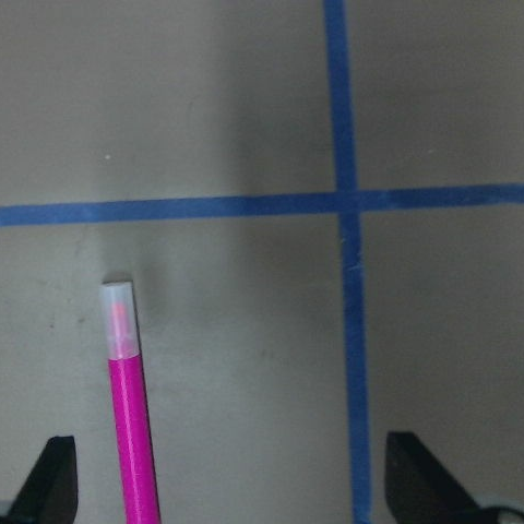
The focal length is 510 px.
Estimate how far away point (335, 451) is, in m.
0.241
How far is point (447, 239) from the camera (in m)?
0.230
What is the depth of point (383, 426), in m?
0.240
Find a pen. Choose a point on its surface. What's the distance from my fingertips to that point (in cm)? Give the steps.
Where the fingertips would meet: pixel (227, 445), depth ≈ 16.0 cm
Pen: pixel (131, 437), depth ≈ 23.6 cm
Ahead = object depth - fingertip depth = 23.6 - 16.0 = 7.6 cm
Right of the fingertips ≈ -3.9 cm
Down from the fingertips ≈ 2.3 cm
Distance = sqrt(ahead^2 + right^2 + down^2) = sqrt(7.6^2 + (-3.9)^2 + 2.3^2) = 8.8 cm
